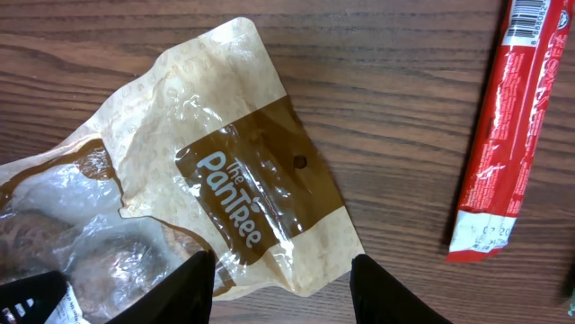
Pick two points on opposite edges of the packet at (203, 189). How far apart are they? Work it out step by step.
Physical size ~ 17.2 cm
Endpoints: (50, 269), (307, 136)
Apparent size = sqrt((307 - 50)**2 + (269 - 136)**2) = 289 px
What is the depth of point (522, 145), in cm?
14.1
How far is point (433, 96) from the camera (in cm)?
14.8
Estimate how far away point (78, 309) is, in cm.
17.7
